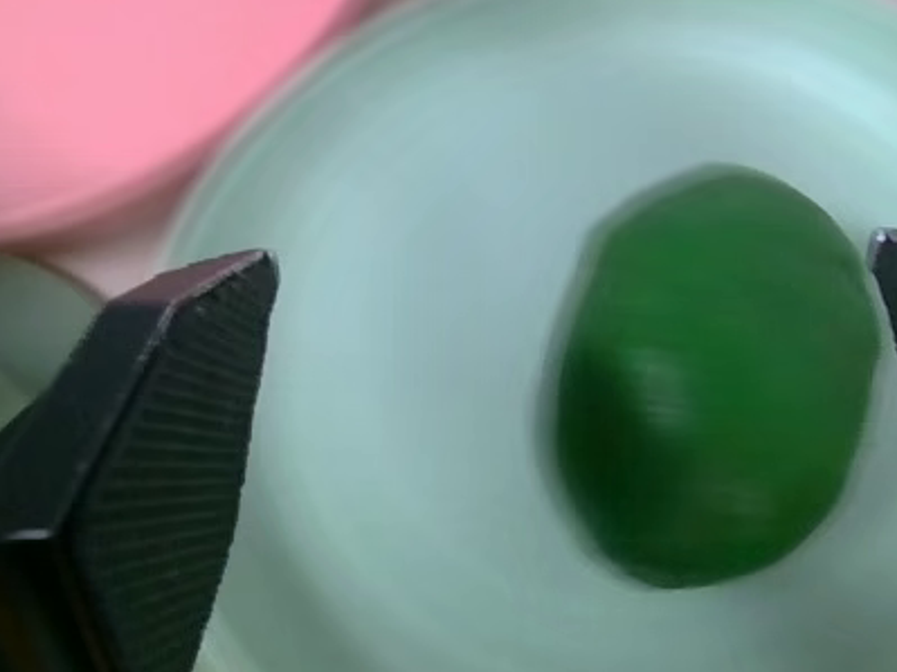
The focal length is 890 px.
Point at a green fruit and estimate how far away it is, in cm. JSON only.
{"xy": [720, 344], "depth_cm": 13.4}
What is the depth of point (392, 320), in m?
0.199
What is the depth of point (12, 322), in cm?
21.4
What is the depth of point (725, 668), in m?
0.147
